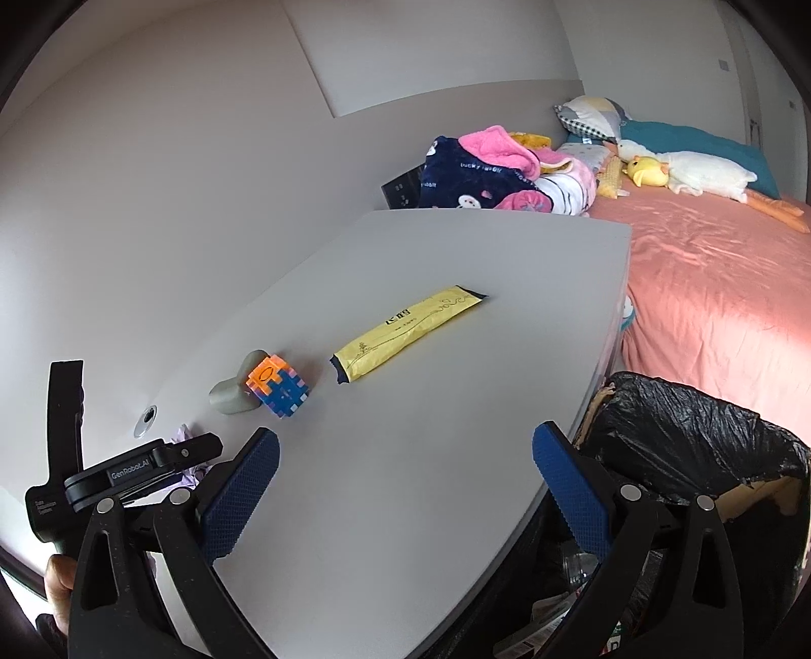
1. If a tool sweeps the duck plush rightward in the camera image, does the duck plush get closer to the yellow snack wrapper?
no
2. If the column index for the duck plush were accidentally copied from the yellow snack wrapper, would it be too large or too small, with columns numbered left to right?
too small
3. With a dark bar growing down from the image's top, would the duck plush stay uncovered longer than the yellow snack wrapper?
no
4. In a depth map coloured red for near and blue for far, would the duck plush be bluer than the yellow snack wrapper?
yes
